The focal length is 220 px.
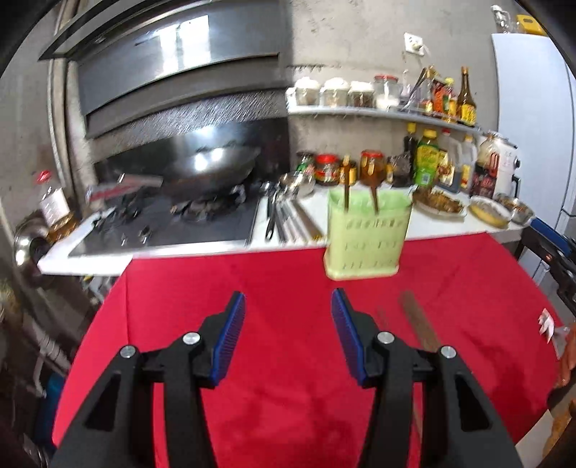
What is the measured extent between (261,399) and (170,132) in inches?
34.86

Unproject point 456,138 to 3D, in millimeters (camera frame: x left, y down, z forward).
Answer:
(-722, -443, 664)

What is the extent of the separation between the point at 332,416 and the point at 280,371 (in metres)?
0.089

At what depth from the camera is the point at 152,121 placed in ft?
2.167

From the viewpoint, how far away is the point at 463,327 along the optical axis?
0.840ft

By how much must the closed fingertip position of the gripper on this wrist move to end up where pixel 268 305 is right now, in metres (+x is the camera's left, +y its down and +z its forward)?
(0.030, 0.066, 0.214)

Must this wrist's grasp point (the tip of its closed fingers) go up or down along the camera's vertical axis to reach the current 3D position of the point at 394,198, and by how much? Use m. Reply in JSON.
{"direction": "up", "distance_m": 0.115}

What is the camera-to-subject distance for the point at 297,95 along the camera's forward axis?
58.1 centimetres

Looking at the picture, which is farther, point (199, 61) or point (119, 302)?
point (199, 61)

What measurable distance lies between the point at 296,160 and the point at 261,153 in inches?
5.19

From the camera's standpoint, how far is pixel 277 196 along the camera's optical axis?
2.334 ft

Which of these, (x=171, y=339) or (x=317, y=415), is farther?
(x=171, y=339)

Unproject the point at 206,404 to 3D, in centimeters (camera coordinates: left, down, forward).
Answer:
(10.0, 19.9, 20.7)

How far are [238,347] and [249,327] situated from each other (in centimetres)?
3.8

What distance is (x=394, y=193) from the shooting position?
36.7 cm

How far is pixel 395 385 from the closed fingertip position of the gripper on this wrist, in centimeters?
8.6

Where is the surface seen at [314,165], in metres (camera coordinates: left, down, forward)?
(-0.094, -0.275, 0.754)

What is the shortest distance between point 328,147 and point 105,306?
2.764ft

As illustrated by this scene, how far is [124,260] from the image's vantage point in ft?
1.533

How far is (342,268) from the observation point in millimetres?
380

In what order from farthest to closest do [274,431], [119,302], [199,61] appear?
[199,61]
[119,302]
[274,431]

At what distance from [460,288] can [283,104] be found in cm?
75.4

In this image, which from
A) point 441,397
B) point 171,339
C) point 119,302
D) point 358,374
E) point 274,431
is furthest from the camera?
point 119,302

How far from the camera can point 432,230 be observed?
0.502 metres

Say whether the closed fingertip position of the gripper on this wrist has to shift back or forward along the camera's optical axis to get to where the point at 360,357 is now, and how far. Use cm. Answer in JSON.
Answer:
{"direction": "back", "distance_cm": 6.0}

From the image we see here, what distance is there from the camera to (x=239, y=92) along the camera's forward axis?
0.641 metres

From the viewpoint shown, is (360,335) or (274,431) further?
(274,431)
